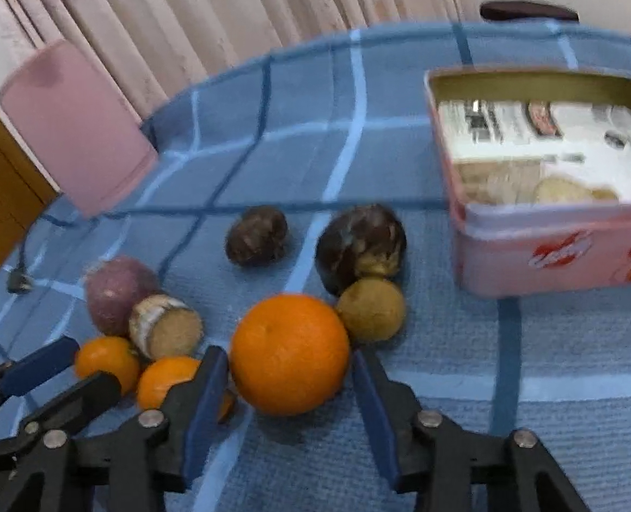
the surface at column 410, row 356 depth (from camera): 125 millimetres
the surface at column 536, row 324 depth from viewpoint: 113 millimetres
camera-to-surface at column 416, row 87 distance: 259 millimetres
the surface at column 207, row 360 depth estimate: 103 millimetres
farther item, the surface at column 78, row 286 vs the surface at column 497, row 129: The surface at column 78, row 286
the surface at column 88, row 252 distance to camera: 291 millimetres
